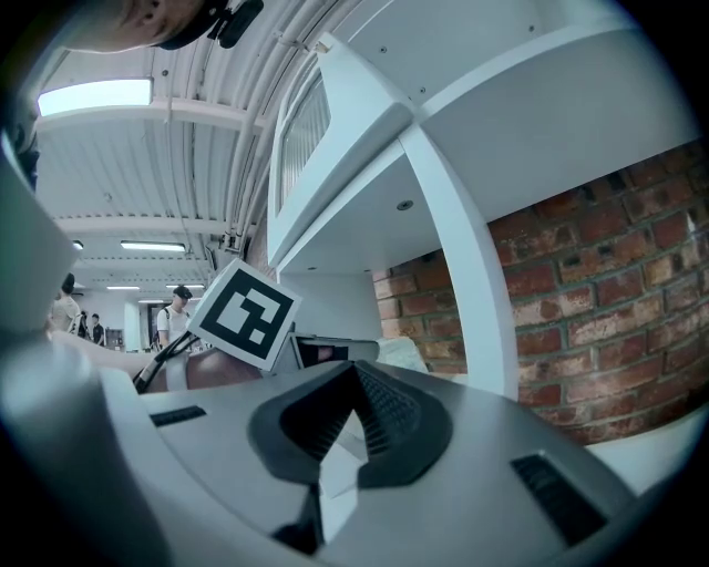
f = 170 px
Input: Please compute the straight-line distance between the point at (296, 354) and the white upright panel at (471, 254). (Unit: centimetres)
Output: They're about 13.1 centimetres apart.
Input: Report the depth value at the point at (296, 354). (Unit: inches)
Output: 4.7 inches.
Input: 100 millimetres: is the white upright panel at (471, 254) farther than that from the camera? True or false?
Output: false
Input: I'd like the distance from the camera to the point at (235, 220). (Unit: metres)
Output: 2.039 metres, roughly.
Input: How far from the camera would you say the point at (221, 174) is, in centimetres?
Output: Depth: 149.7 centimetres.
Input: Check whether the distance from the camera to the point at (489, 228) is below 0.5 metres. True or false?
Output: true
